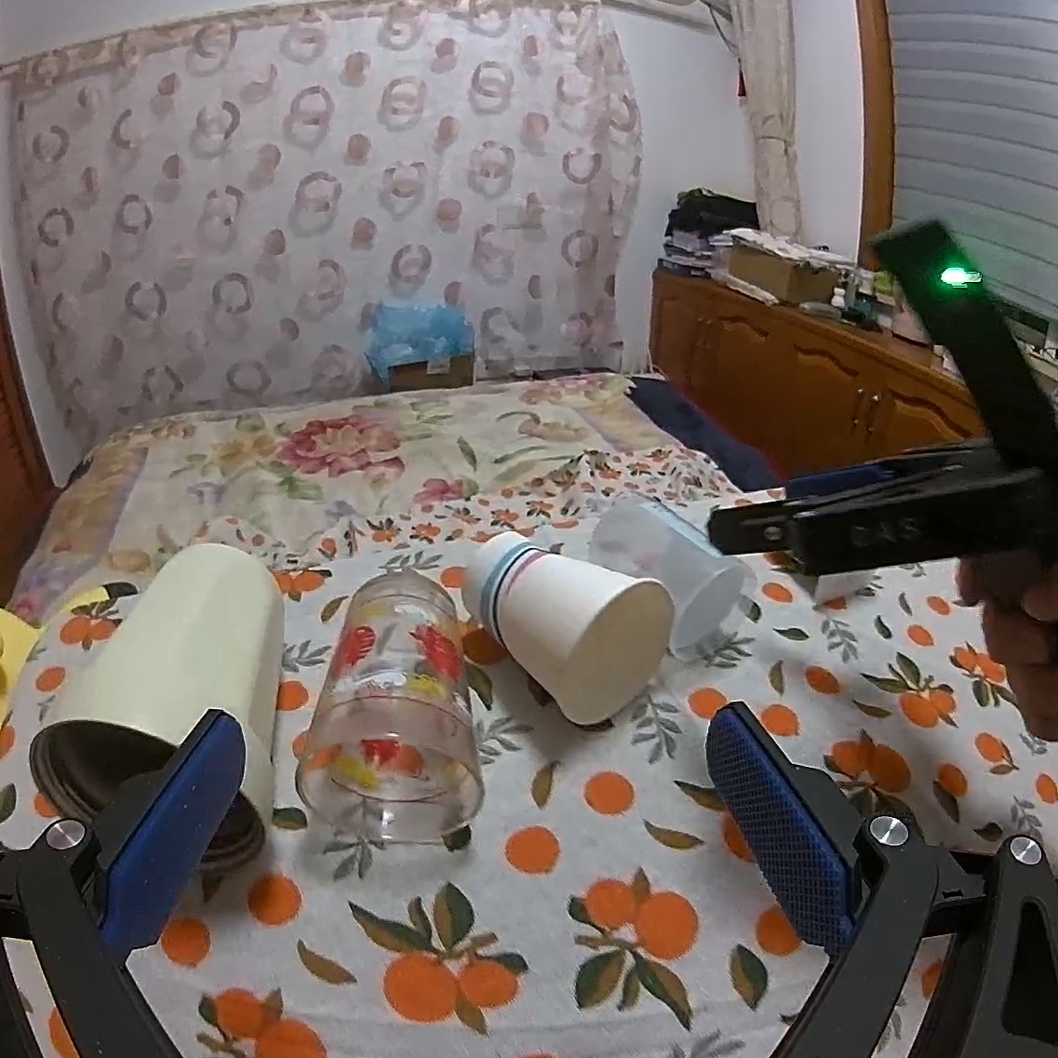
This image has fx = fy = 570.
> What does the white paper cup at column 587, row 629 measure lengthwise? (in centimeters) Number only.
9.7
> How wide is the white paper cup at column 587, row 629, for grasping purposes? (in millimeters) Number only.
55
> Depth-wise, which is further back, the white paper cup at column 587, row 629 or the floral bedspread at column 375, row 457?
floral bedspread
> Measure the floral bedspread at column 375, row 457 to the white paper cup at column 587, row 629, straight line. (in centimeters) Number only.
95.7
